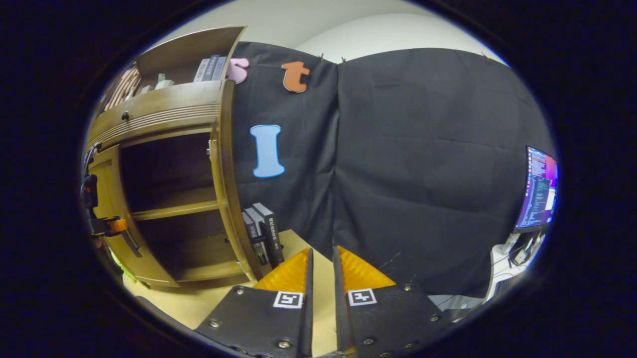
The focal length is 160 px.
distance between the surface at (223, 236) and the cloth wall seen at (428, 169): 1007 mm
shallower of the surface at (223, 236) and the surface at (267, 111): The surface at (223, 236)
the surface at (410, 76) / the surface at (267, 111) distance: 786 mm
closer to viewer the surface at (442, 203) vs the surface at (276, 67): The surface at (442, 203)
